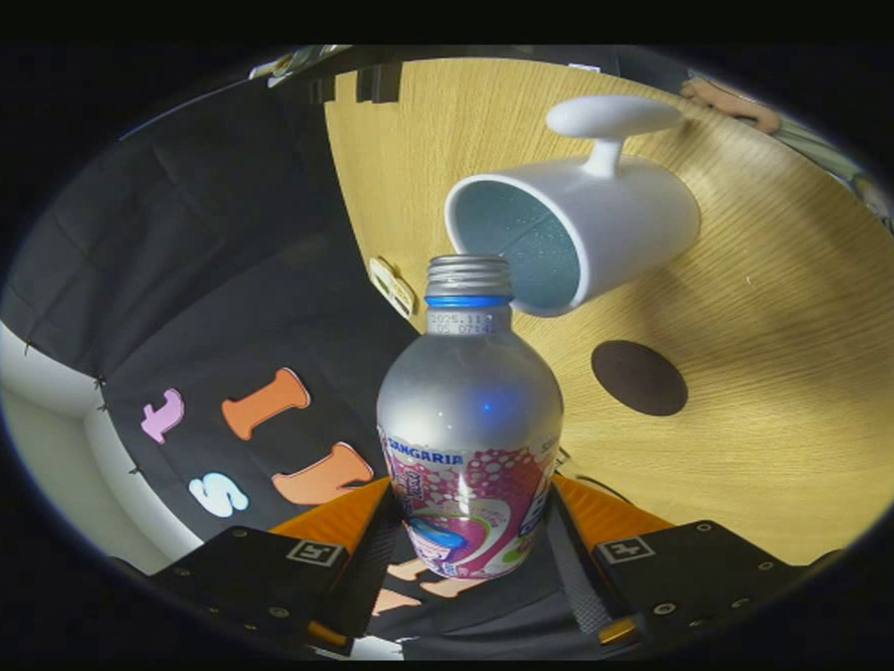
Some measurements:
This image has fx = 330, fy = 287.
In reality, the bottle is 5.8 cm wide.
As far as I can tell, the bottle is 8.9 cm from the camera.
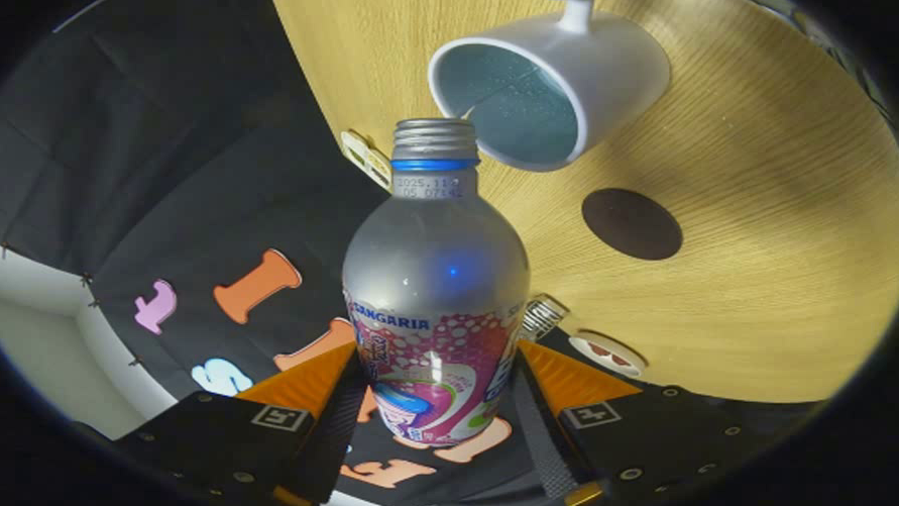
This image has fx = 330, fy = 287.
As far as I can tell, the bottle is 9.0 cm from the camera.
